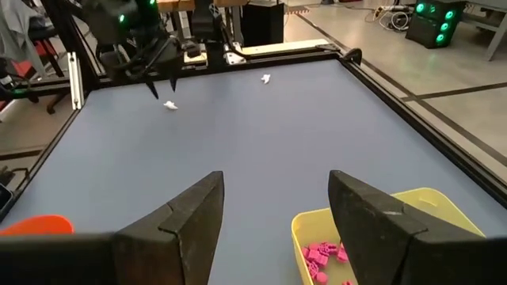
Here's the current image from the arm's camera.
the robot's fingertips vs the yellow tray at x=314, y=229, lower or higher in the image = higher
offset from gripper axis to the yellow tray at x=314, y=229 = 6.2 cm to the right, then 15.0 cm down
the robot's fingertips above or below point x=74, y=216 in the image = above
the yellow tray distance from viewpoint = 30.6 cm
